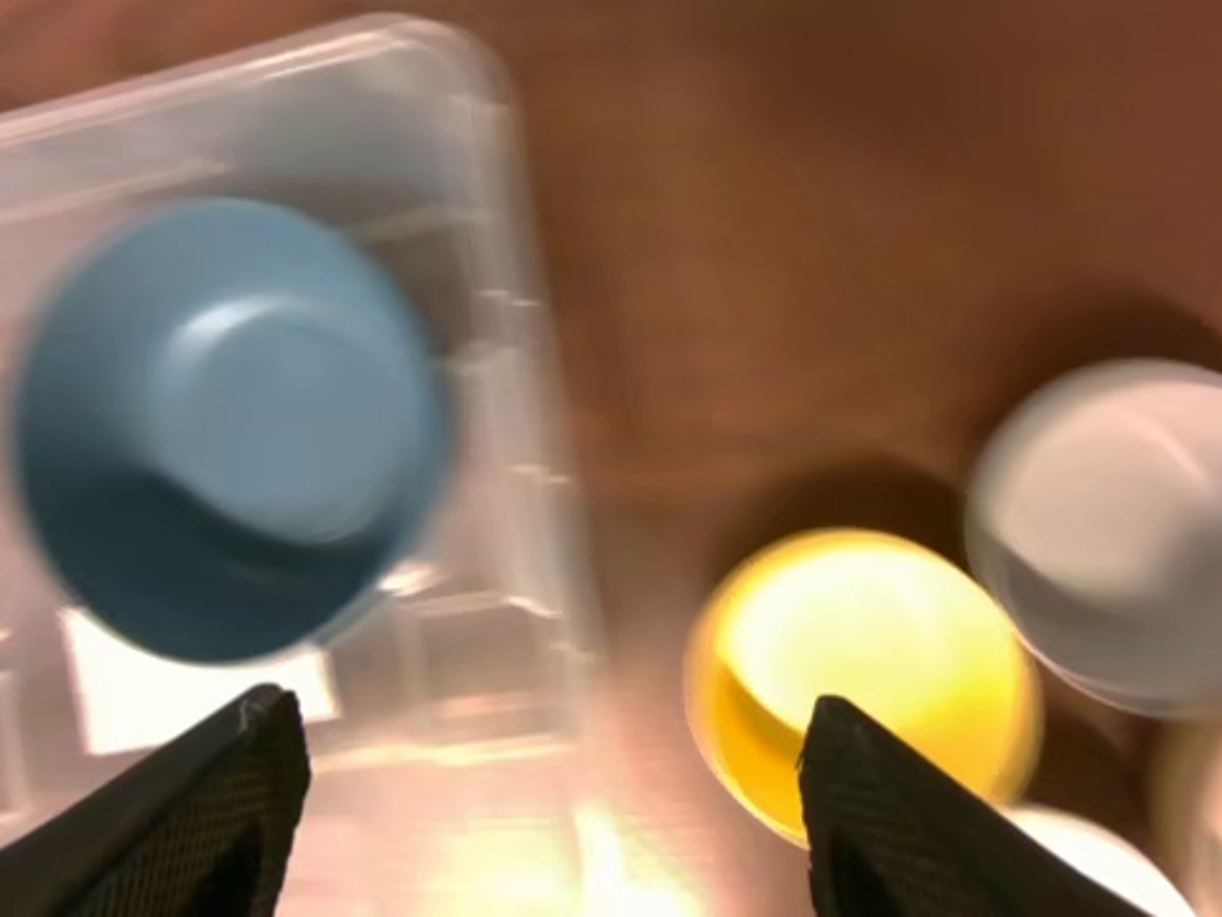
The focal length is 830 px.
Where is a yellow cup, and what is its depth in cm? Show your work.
Position in the image: (846, 615)
Opposite edges: (689, 712), (1019, 645)
Size in the image = √((1019 - 689)² + (712 - 645)²) = 337 px
True size ≈ 12.8 cm
Depth = focal length × true size / size in the image = 830 × 12.8 / 337 = 31.5 cm
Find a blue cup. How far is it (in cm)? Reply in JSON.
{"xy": [230, 419], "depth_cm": 35.7}
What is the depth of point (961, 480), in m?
0.345
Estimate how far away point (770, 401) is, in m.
0.355
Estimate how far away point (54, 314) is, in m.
0.303
